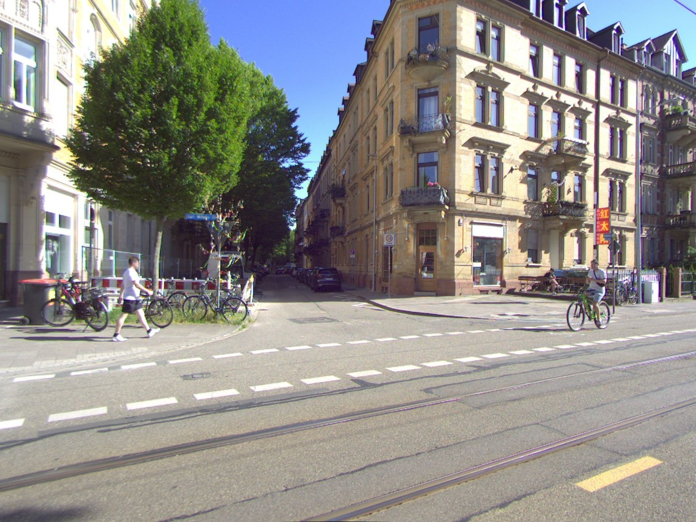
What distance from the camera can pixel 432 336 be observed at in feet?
28.2

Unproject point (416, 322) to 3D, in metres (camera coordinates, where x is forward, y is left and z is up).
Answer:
(10.62, -1.70, -1.47)

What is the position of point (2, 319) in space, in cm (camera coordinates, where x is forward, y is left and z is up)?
(962, 790, -128)

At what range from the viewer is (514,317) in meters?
12.6

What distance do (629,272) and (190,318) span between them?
1962cm

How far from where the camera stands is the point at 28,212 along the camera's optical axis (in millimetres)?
14152

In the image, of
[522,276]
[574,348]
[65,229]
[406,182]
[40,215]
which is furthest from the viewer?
[522,276]

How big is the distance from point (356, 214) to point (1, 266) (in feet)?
80.2

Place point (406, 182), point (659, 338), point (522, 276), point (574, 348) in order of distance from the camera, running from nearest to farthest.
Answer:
point (574, 348)
point (659, 338)
point (406, 182)
point (522, 276)

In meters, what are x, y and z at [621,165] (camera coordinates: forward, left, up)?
(30.96, -19.49, 6.55)

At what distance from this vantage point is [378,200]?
27.6 metres

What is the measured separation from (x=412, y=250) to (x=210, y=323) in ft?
48.2

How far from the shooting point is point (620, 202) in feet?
102

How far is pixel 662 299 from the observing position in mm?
18903

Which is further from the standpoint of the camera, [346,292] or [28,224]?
[346,292]

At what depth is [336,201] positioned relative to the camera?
4685cm

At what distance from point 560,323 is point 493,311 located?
11.7 feet

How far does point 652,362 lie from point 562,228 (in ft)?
75.6

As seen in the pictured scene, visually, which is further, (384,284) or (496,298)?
(384,284)

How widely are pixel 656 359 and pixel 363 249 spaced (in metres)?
26.7

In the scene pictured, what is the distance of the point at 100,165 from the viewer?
35.2ft

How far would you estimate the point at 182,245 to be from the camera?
3876cm
